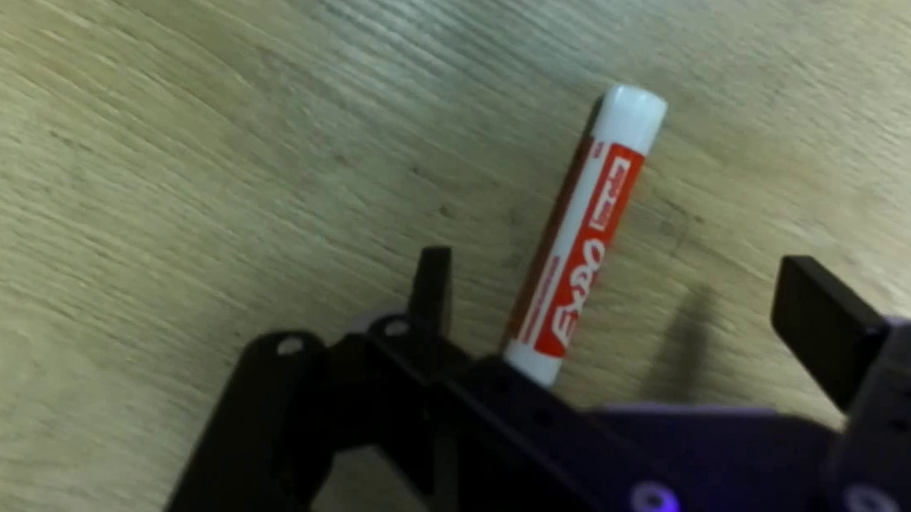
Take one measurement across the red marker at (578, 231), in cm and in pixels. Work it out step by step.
Physical span ≈ 1.9 cm
Endpoints: (550, 219), (609, 244)
Span in pixels = √((609 - 550)² + (244 - 219)²) = 64 px
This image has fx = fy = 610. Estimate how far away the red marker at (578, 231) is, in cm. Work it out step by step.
Distance = focal length × physical span / span in pixels = 610 × 1.9 / 64 = 18.1 cm
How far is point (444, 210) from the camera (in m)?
0.186
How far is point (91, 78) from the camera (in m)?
0.174
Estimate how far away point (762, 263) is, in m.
0.196
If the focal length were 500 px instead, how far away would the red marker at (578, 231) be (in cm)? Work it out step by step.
Distance = focal length × physical span / span in pixels = 500 × 1.9 / 64 = 14.8 cm
